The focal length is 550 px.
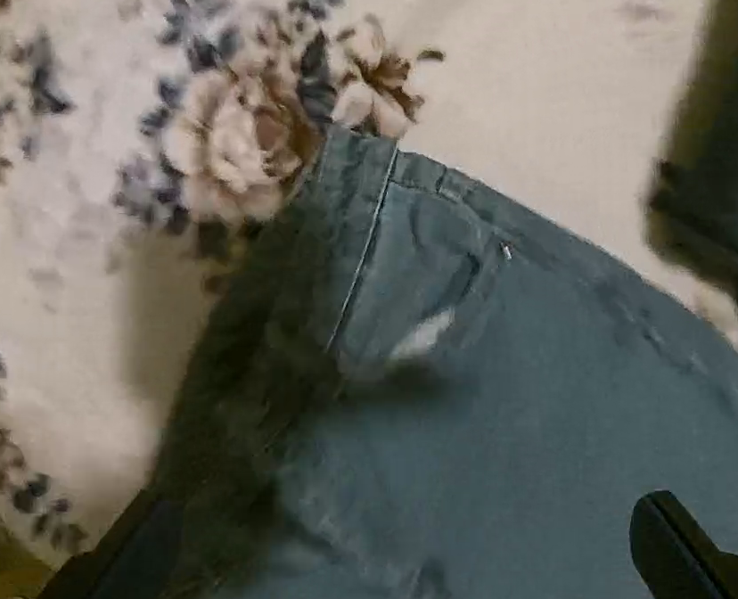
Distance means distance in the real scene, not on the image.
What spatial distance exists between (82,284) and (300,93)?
0.140 meters

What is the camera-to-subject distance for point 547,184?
212mm

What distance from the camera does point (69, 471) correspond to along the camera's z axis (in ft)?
0.849

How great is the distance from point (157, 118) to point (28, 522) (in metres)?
0.248

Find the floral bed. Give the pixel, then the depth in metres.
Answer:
(149, 23), 0.236 metres

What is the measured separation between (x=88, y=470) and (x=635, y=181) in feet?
0.984

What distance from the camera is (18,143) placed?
0.832ft

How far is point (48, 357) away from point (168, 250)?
94mm

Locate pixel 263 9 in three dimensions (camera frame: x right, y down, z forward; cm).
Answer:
(-5.0, -13.4, 22.7)

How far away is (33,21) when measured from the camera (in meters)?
0.252

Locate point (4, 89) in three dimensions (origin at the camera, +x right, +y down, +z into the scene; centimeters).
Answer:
(-21.6, -12.6, 25.5)

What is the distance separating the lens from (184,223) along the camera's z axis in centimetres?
24.0

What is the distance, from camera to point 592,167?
20.9cm

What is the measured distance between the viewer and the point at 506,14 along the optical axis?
0.206 metres

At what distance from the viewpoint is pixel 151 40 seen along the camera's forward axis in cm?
23.6
